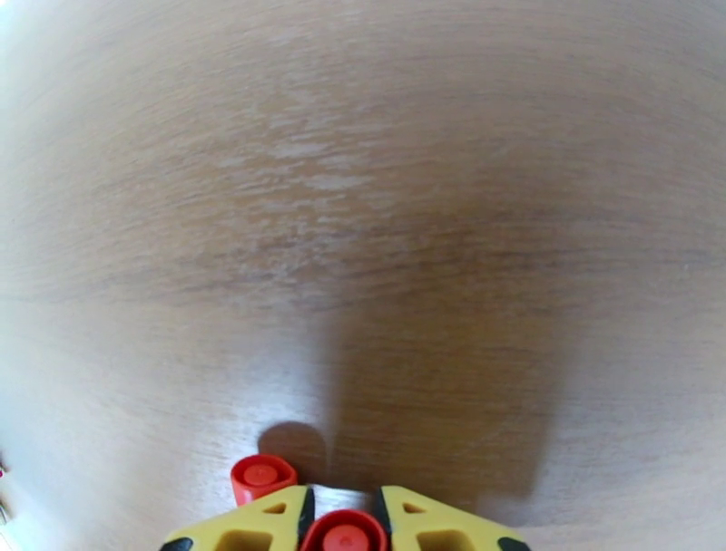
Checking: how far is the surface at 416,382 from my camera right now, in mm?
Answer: Roughly 84 mm.
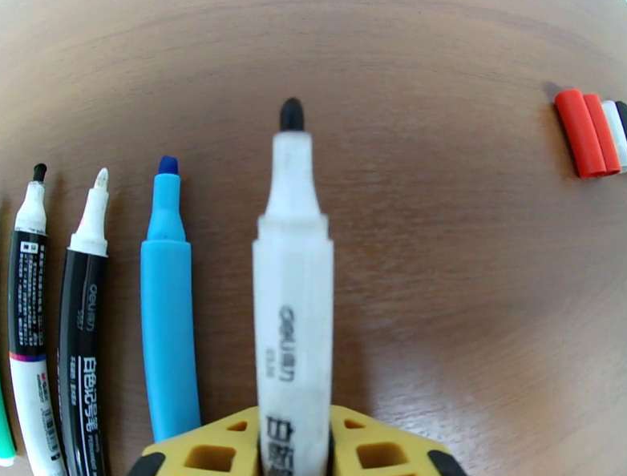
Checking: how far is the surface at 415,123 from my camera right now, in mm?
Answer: Roughly 105 mm.
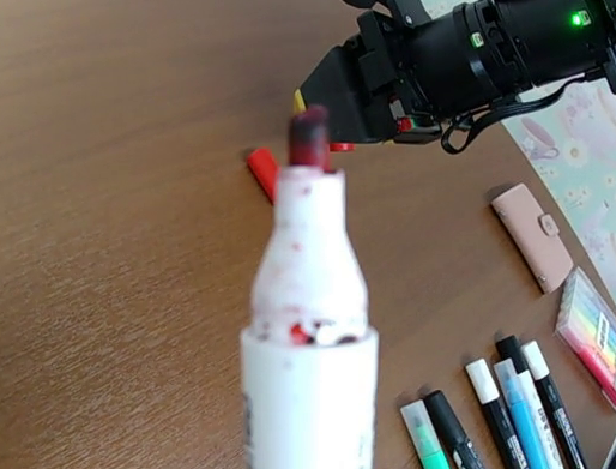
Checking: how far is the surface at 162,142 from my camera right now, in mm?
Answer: Roughly 312 mm.
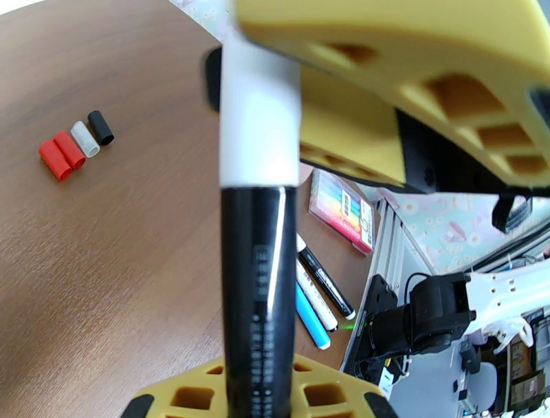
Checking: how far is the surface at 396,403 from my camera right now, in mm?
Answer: Roughly 329 mm.
